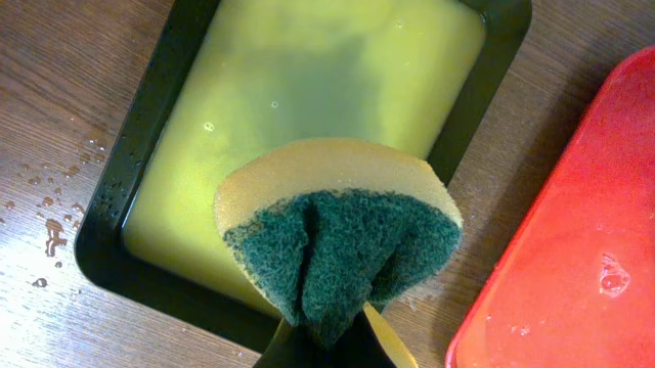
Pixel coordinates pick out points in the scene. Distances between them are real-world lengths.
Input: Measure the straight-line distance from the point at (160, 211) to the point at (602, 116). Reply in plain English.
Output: Measured point to point, the point at (160, 211) and the point at (602, 116) are 327 millimetres apart.
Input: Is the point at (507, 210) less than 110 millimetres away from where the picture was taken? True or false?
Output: False.
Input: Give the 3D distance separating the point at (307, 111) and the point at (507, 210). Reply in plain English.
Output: A straight line from the point at (307, 111) to the point at (507, 210) would be 165 millimetres long.
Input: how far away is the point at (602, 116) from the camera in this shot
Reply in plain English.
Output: The camera's distance to the point at (602, 116) comes out to 242 millimetres.
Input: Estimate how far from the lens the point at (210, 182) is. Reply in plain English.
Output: Relative to the camera, the point at (210, 182) sits at a depth of 232 millimetres.
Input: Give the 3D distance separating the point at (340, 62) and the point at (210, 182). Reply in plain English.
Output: From the point at (340, 62) to the point at (210, 182) it is 123 millimetres.
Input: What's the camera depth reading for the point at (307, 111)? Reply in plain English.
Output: The depth of the point at (307, 111) is 231 millimetres.
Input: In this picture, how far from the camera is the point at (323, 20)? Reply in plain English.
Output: The estimated depth of the point at (323, 20) from the camera is 224 millimetres.
